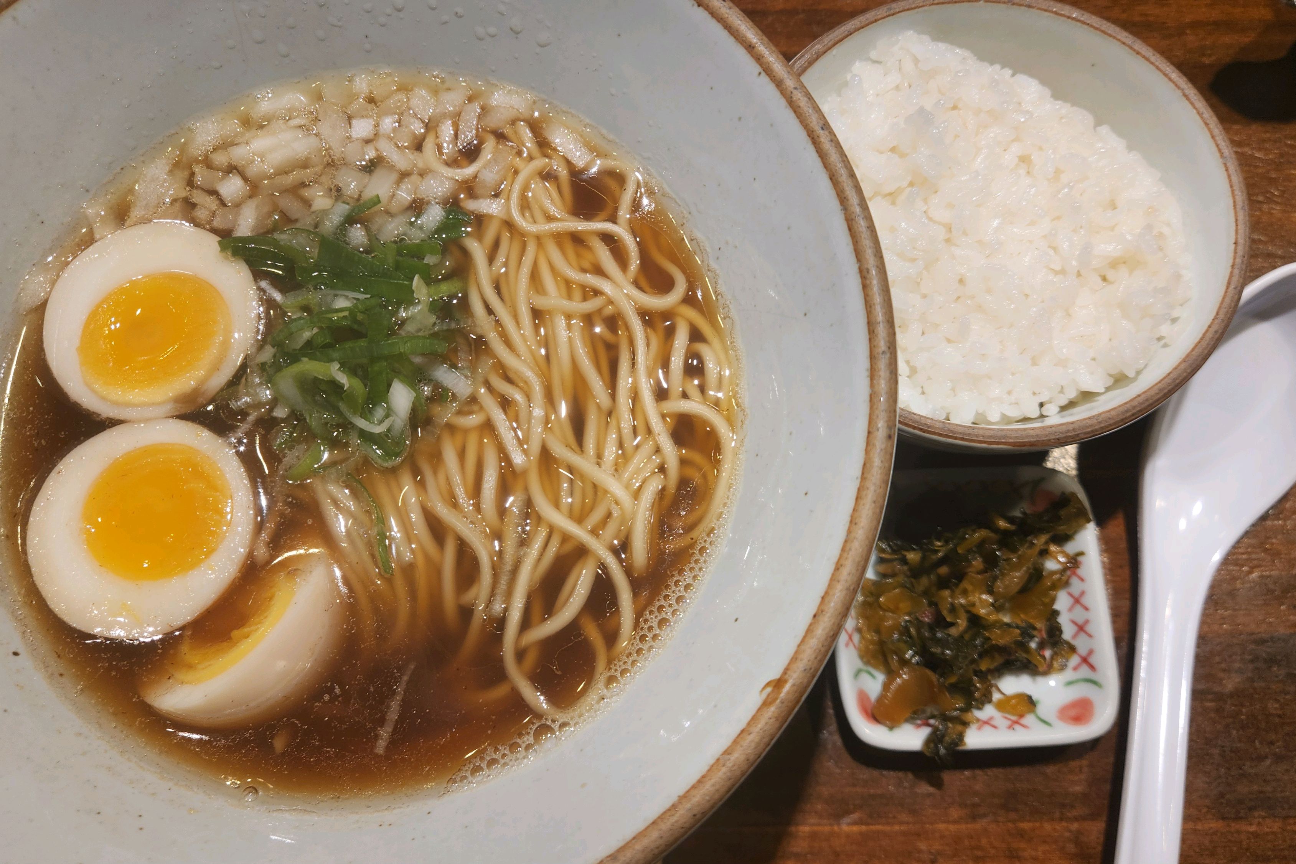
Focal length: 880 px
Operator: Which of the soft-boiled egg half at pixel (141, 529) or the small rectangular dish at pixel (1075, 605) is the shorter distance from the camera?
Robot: The soft-boiled egg half
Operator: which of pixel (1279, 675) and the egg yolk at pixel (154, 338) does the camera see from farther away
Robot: Pixel (1279, 675)
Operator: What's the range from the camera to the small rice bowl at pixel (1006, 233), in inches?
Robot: 9.2 in
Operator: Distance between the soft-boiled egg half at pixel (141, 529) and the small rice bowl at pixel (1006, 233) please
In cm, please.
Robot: 22.3 cm
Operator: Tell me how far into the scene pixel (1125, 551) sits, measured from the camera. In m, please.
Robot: 0.244 m
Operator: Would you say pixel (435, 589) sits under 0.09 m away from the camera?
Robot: No
